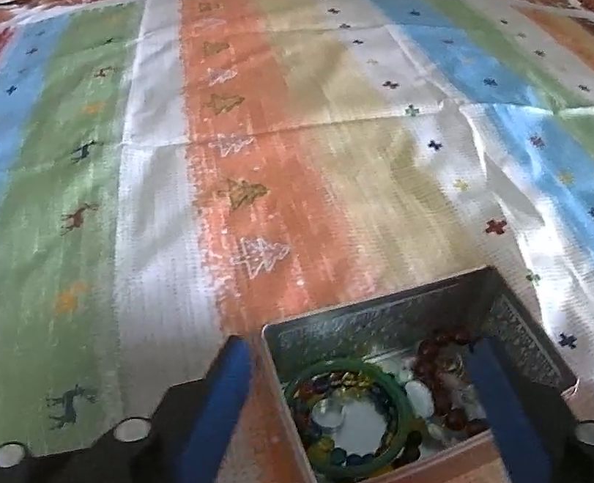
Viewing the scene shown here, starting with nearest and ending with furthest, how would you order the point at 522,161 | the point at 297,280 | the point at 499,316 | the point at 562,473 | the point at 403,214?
the point at 562,473, the point at 499,316, the point at 297,280, the point at 403,214, the point at 522,161

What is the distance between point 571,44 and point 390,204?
2.114ft

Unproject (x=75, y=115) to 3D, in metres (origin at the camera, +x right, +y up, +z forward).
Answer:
(-0.242, 0.132, 0.430)

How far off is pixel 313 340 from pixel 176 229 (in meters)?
0.155

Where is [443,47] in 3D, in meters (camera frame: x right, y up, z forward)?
(0.202, 0.278, 0.575)

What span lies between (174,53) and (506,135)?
16.24 inches

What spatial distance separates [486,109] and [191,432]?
1.600 ft

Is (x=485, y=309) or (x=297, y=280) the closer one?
(x=485, y=309)

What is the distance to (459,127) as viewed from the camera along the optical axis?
0.441m

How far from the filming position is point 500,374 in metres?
0.094

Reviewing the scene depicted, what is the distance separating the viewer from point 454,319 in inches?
10.55

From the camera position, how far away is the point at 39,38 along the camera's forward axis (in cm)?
56.1

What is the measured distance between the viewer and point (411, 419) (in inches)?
9.19

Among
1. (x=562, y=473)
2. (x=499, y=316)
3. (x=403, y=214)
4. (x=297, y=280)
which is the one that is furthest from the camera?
(x=403, y=214)

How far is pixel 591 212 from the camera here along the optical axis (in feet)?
1.230

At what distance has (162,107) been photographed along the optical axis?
1.462 feet

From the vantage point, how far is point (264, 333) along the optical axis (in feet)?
0.709

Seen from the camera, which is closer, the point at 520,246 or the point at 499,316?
the point at 499,316

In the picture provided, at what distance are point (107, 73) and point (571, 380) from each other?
54.9 centimetres

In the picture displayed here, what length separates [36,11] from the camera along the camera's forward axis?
627mm

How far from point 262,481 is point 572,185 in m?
0.403

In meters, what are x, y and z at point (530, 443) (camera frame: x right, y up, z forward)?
(0.044, -0.040, 0.073)

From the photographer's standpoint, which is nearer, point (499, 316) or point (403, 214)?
point (499, 316)
